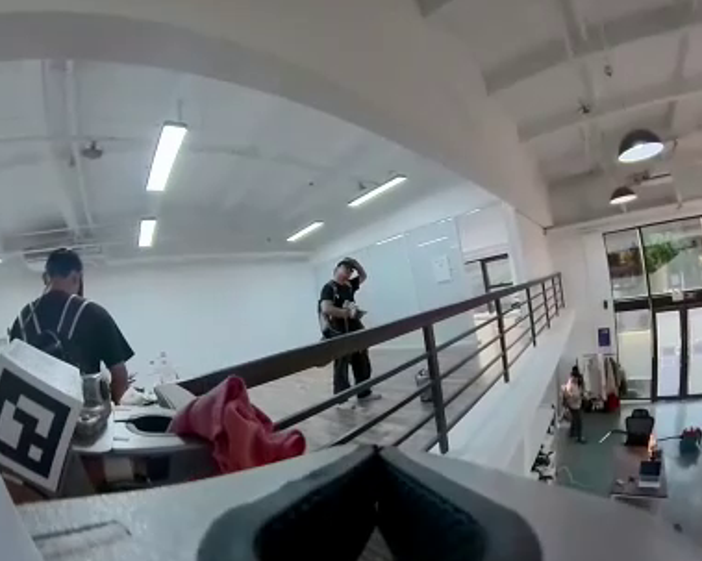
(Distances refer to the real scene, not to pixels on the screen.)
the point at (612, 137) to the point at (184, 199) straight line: 25.8 ft
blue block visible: no
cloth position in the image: (232, 423)
